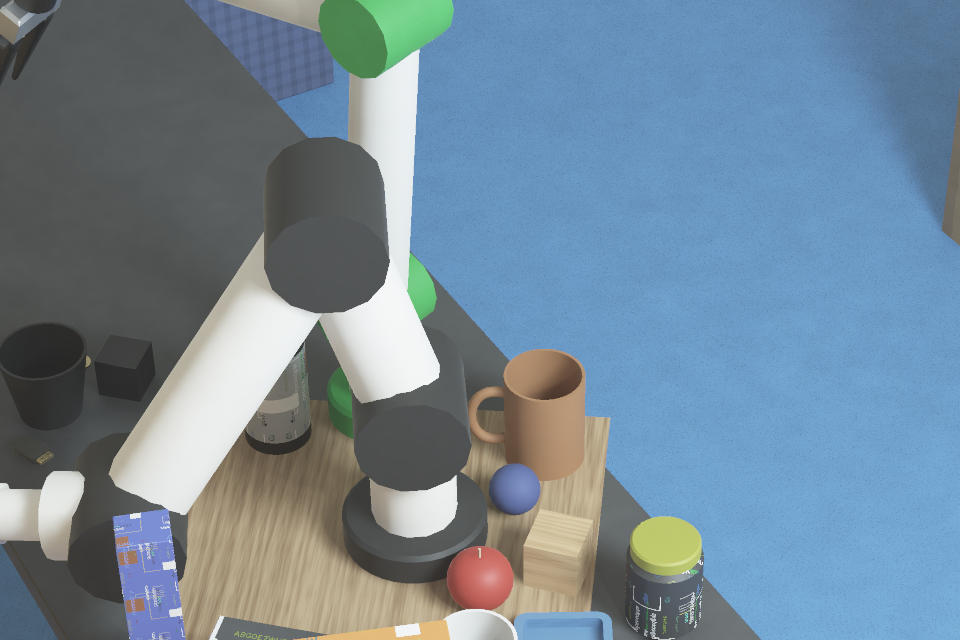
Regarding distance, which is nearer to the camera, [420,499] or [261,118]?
[420,499]

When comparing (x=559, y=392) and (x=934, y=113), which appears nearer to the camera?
(x=559, y=392)

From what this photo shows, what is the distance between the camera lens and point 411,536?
2.266 m

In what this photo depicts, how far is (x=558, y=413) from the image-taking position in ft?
7.615

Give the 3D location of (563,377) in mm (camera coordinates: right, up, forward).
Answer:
(80, -55, 2381)

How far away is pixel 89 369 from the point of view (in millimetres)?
2513

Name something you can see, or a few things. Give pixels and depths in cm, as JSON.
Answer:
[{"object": "cup", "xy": [45, 373], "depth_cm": 247.6}, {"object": "ball", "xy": [514, 489], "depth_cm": 230.5}]

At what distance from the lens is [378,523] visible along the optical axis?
7.478 ft

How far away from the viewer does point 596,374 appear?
11.862 ft

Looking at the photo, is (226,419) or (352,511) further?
(352,511)

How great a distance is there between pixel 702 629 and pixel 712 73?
6.972ft

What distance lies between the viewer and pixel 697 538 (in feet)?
7.125

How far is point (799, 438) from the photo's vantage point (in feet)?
11.485

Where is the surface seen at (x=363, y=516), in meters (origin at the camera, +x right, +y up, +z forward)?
(-0.108, -0.181, 2.289)

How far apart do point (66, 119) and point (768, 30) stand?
5.838 ft

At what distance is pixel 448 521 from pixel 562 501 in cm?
13.0

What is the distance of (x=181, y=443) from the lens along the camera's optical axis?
2118 mm

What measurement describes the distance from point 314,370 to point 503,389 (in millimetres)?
248
